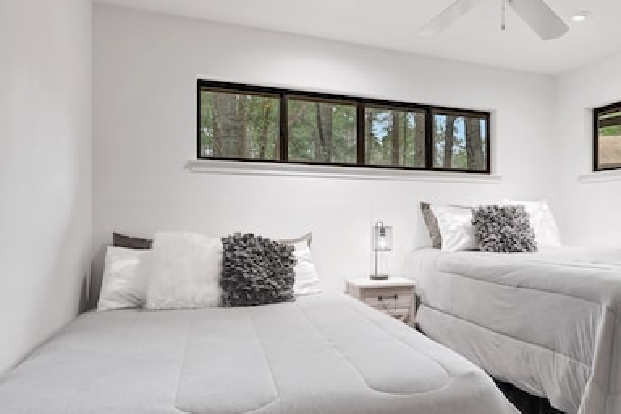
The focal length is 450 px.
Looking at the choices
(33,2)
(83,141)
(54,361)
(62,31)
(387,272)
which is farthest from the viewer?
(387,272)

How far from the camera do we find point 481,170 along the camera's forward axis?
12.8 feet

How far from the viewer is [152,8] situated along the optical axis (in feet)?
10.5

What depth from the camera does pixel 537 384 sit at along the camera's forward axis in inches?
74.7

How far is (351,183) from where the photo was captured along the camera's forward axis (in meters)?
3.51

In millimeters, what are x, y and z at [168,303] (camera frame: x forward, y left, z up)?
(2430, 692, -495)

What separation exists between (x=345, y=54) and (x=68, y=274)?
92.4 inches

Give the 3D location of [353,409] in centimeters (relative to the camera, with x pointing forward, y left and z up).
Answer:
(113, -11, -52)

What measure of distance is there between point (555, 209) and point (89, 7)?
3.94 m

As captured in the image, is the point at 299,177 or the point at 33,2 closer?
the point at 33,2

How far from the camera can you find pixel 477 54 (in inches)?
142

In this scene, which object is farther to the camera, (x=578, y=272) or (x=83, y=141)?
(x=83, y=141)

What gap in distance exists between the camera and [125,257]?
106 inches

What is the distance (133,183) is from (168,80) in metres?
0.72

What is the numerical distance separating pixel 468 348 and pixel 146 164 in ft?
7.73

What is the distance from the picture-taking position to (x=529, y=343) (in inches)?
78.2

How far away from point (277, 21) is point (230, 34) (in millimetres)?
352

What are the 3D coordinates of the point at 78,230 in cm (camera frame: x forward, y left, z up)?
(276, 125, -14)

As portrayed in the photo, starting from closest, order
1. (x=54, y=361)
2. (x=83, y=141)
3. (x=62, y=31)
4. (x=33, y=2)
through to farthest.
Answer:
(x=54, y=361) < (x=33, y=2) < (x=62, y=31) < (x=83, y=141)

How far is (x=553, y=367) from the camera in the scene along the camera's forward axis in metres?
1.79

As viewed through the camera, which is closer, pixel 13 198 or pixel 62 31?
pixel 13 198

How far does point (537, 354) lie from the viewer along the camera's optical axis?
191cm

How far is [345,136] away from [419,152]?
68cm
